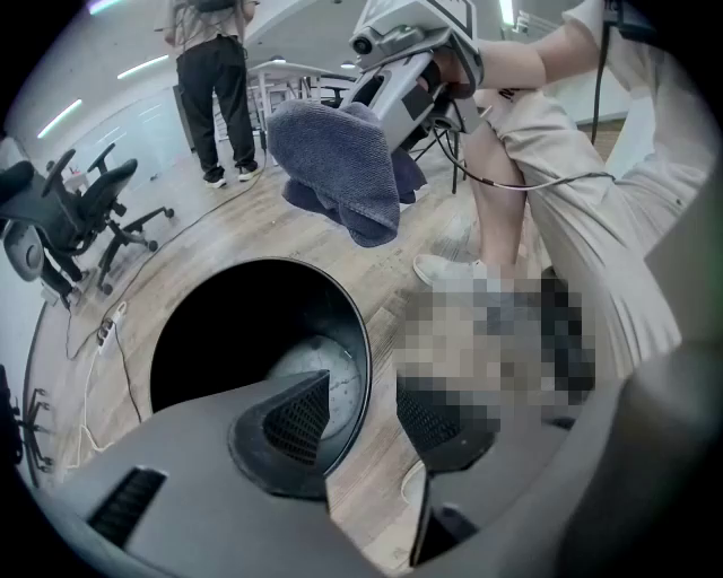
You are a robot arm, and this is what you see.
please estimate depth for the cloth at (338, 169) Answer: about 10.9 centimetres
What distance is the spot at pixel (424, 193) from the camera at? Answer: about 86.9 centimetres
Measure the spot at pixel (306, 158) to the cloth at (338, 169), straight line. Answer: about 2.5 centimetres
Estimate how far from the lens the spot at pixel (462, 216) is. Answer: about 76.0 centimetres
Find the depth of the spot at pixel (376, 428). Answer: about 27.9 centimetres
Give me the depth of the spot at pixel (372, 264). Answer: about 52.7 centimetres
Need depth of the spot at pixel (444, 196) from the camera. Answer: about 87.4 centimetres
Judge whether the spot at pixel (403, 301) lies more than 70 centimetres away from the camera. Answer: no
